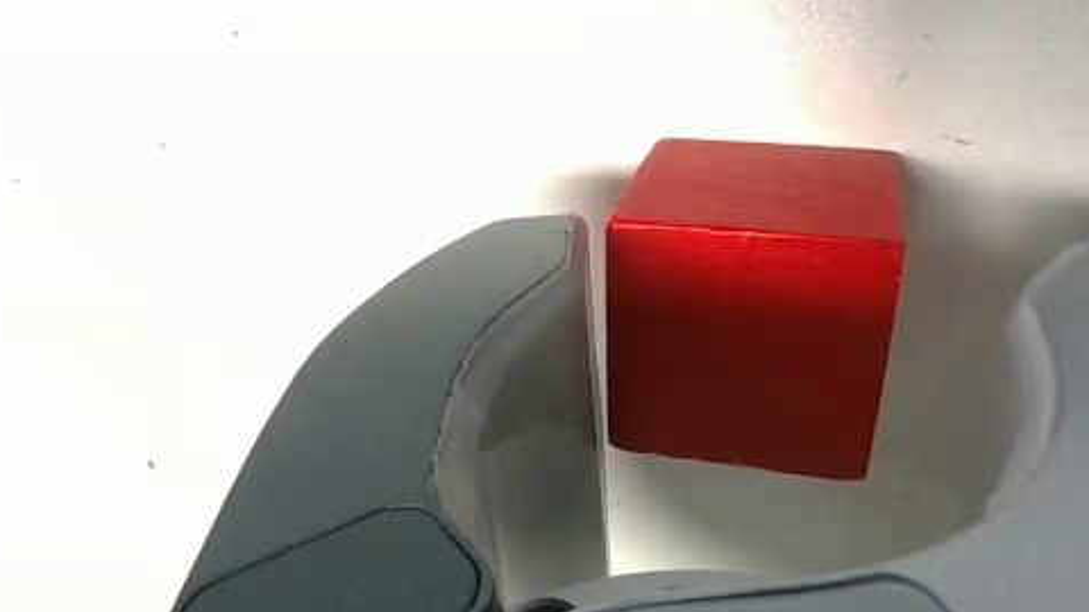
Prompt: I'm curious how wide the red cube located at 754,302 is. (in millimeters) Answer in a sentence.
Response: In reality, the red cube located at 754,302 is 40 millimeters wide.

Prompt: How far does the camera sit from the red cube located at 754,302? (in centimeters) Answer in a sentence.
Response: Seen from the camera, the red cube located at 754,302 lies at a depth of 12.1 centimeters.

